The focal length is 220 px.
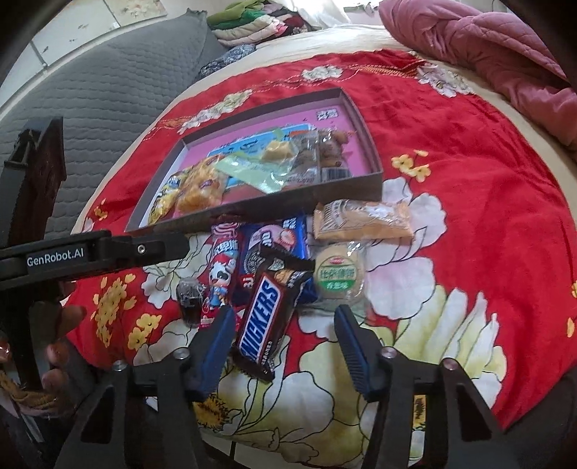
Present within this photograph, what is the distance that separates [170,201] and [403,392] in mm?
290

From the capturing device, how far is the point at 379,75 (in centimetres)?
29.5

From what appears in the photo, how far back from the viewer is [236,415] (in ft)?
0.396

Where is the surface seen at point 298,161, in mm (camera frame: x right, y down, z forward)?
(11, -81, 186)

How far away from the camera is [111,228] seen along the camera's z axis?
30.3 centimetres

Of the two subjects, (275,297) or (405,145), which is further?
(405,145)

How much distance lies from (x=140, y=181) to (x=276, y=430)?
0.432 m

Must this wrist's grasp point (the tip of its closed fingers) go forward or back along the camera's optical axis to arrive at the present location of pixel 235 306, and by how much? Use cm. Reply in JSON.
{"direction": "forward", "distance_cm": 2.8}

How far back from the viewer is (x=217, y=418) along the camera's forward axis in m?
0.123

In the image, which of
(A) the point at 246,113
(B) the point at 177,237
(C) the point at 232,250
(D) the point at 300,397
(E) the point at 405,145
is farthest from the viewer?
(A) the point at 246,113

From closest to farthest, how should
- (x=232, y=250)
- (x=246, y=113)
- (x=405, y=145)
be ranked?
(x=232, y=250), (x=405, y=145), (x=246, y=113)

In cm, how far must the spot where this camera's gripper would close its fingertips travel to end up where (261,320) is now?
1.6

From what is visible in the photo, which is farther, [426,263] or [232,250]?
[232,250]

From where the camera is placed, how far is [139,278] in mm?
223

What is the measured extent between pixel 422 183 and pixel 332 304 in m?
0.139

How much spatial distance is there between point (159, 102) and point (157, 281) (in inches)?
39.92

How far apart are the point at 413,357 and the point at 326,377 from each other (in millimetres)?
53

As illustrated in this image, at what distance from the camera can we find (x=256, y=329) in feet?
0.421

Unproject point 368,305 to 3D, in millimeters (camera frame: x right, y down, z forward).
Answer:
(54, 35, 135)

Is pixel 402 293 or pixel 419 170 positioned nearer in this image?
pixel 402 293

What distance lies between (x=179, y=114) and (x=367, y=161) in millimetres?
628

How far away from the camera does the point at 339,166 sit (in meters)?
0.174

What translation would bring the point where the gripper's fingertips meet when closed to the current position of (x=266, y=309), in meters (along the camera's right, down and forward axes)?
(-0.013, -0.003, 0.000)

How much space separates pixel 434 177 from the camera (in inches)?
6.50

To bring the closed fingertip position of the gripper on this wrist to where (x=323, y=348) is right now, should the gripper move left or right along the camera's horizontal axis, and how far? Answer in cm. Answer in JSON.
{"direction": "right", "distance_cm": 2.2}

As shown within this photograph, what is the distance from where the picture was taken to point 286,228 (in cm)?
16.6

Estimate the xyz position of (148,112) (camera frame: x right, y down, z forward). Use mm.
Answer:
(-610, -622, 690)
